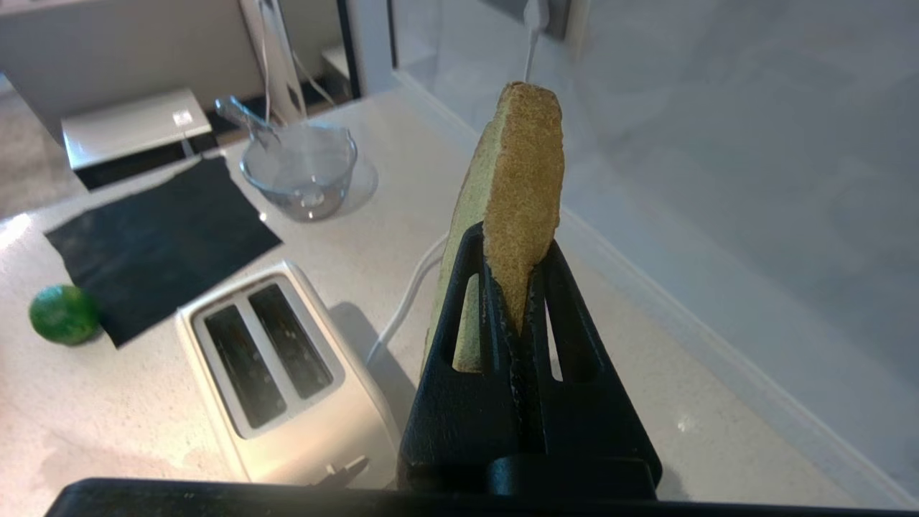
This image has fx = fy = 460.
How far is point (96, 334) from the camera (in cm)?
60.6
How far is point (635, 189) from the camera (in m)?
0.580
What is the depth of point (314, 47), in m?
2.228
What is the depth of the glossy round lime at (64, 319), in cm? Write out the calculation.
True span ≈ 8.0 cm
Endpoints: (55, 285), (72, 346)
Span in the image = √((72 - 55)² + (346 - 285)²) = 63 px
Depth = focal length × true span / span in the image = 460 × 8.0 / 63 = 58.4 cm
